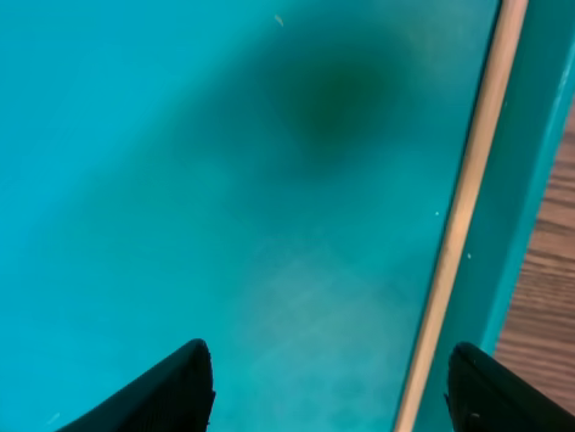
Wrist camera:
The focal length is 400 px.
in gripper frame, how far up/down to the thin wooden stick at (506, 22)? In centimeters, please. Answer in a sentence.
In the gripper's frame, the vertical correction needed to align with the thin wooden stick at (506, 22) is 7.6cm up.
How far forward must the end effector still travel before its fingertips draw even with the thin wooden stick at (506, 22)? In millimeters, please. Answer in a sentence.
Ignoring sideways offset, the thin wooden stick at (506, 22) is ahead of the fingertips along the approach axis by 59mm.
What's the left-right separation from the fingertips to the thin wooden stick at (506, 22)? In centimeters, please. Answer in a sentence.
The lateral shift required before the jaws line up with the thin wooden stick at (506, 22) is 5.3cm to the right.
